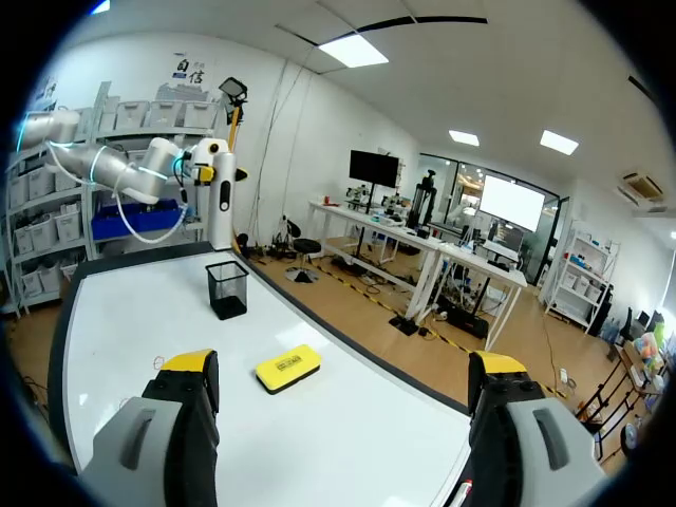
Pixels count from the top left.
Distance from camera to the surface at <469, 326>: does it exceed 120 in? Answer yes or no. No
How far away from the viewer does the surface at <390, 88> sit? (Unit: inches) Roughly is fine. 99 in
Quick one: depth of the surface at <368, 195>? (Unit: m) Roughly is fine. 3.26 m
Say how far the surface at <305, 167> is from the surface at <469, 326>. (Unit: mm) 2830 mm
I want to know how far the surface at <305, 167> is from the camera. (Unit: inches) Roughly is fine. 114 in
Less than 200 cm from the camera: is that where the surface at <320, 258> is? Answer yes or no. No
